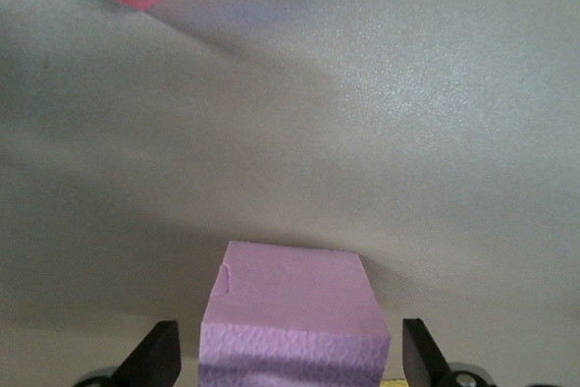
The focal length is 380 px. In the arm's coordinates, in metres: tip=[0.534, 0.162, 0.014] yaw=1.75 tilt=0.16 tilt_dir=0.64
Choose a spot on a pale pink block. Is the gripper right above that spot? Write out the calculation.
Pale pink block: at (290, 304)
Spot straight below the gripper: (291, 325)
Error right in the picture ≈ 0.000 m
Error up in the picture ≈ 0.028 m
Picture right, in the arm's axes = (cos(yaw), sin(yaw)) = (cos(1.75), sin(1.75)) = (-0.178, 0.984)
Picture up, in the arm's axes = (-sin(yaw), cos(yaw)) = (-0.984, -0.178)
Move = error right × picture right + error up × picture up = 0.000 × (-0.178, 0.984) + 0.028 × (-0.984, -0.178) = (-0.028, -0.005) m
Target = tip + move = (0.534, 0.162) + (-0.028, -0.005) = (0.506, 0.157) m
Length of the move = √((-0.028)² + (-0.005)²) = 0.028 m
Lined up (within 0.02 m)? 0.028 ≥ 0.02, so no
